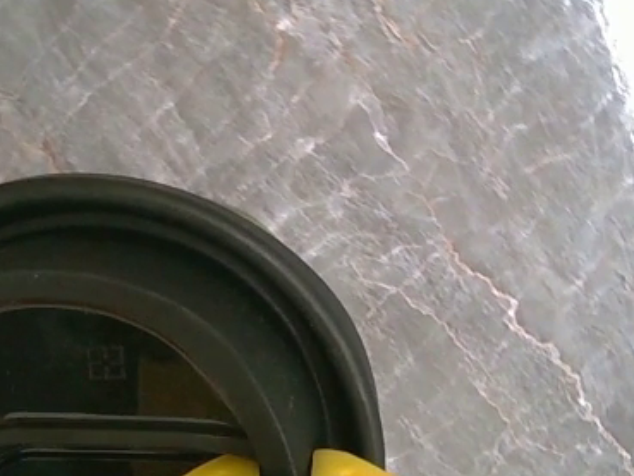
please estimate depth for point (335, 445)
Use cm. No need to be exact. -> 10
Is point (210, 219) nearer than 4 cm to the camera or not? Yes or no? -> No
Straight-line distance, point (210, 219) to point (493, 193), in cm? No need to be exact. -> 13
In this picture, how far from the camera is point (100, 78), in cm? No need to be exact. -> 20
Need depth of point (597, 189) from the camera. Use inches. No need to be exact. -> 8
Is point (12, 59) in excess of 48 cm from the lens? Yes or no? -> No
